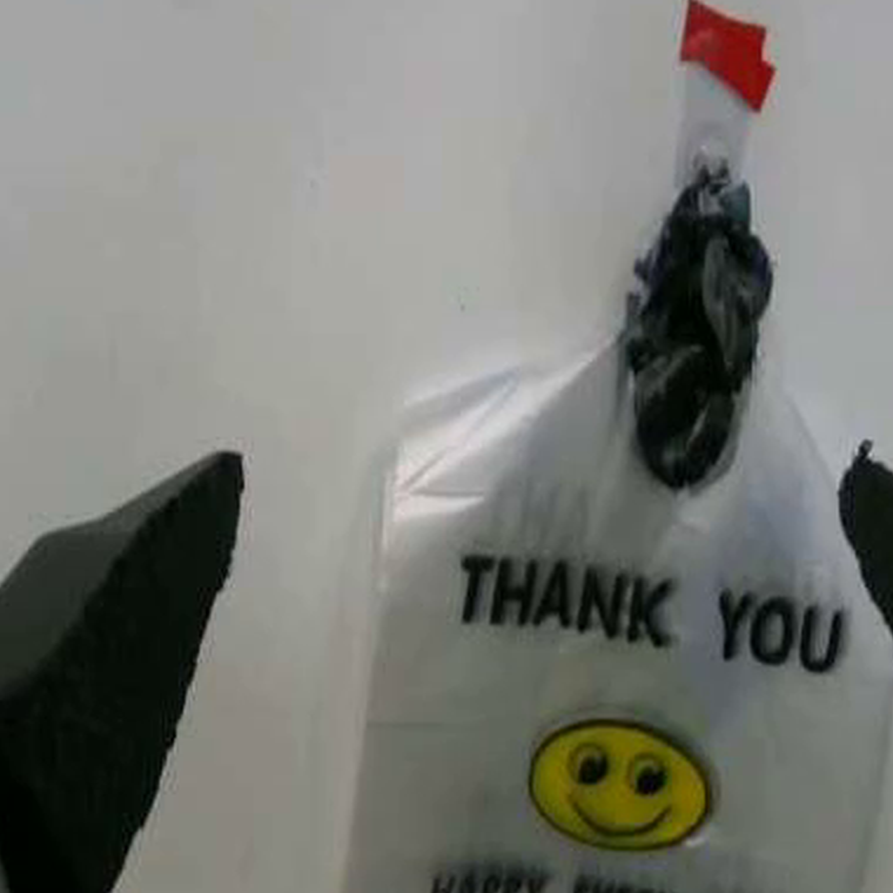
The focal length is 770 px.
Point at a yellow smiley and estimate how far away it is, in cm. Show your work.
Location: (616, 786)
Edges: (533, 773), (707, 798)
Apparent size = √((707 − 533)² + (798 − 773)²) = 176 px
Real size ≈ 10.7 cm
Depth = focal length × real size ÷ apparent size = 770 × 10.7 ÷ 176 = 46.8 cm
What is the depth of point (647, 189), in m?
0.427
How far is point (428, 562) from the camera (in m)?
0.399
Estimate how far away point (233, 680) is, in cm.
41.9
